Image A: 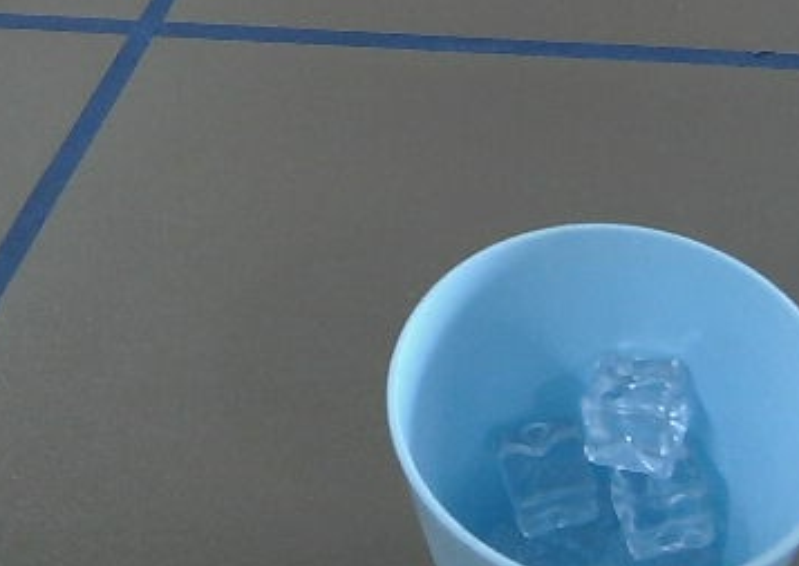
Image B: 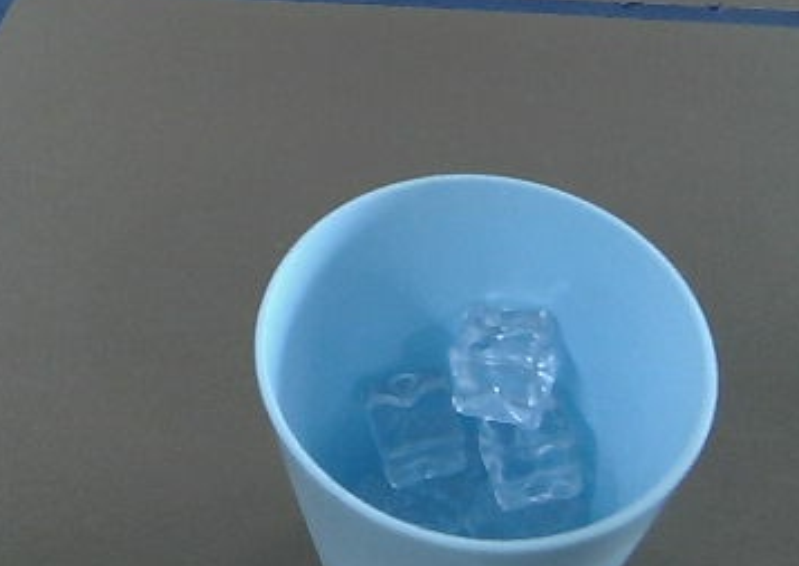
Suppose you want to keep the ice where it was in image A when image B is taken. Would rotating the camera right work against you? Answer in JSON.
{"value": "yes"}

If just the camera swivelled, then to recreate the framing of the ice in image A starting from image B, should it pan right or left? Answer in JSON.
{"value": "left"}

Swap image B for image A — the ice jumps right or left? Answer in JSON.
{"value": "right"}

